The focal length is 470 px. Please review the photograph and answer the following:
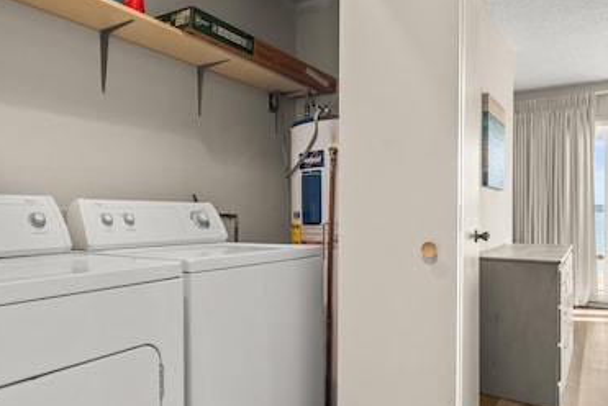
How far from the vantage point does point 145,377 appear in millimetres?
1095

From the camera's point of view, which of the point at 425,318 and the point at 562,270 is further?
the point at 562,270

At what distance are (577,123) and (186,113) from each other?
15.2ft

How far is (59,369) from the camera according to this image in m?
0.92

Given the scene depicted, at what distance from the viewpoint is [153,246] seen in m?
1.81

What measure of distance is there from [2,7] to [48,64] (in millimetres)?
224

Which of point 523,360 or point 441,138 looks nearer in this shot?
point 441,138

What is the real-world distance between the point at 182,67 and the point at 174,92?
14 cm

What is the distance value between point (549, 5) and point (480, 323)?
222cm

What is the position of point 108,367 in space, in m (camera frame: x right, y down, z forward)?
(-0.44, 0.37, 1.01)

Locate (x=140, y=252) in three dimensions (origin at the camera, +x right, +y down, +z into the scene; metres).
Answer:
(-0.54, 0.16, 1.48)

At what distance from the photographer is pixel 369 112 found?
154cm

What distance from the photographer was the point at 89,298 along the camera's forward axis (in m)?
0.97

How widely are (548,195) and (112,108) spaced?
4942 mm

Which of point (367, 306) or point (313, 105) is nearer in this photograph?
point (367, 306)

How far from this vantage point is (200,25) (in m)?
1.87

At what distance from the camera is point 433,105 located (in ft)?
4.69

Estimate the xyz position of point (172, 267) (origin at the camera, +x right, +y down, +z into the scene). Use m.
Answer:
(-0.34, 0.17, 1.19)

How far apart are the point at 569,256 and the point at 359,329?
2133 millimetres

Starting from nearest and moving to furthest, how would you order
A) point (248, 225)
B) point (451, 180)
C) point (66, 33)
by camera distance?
point (451, 180) < point (66, 33) < point (248, 225)

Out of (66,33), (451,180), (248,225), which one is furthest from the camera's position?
(248,225)

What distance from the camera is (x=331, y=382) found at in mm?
2168

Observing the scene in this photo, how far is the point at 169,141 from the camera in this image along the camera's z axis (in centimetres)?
217
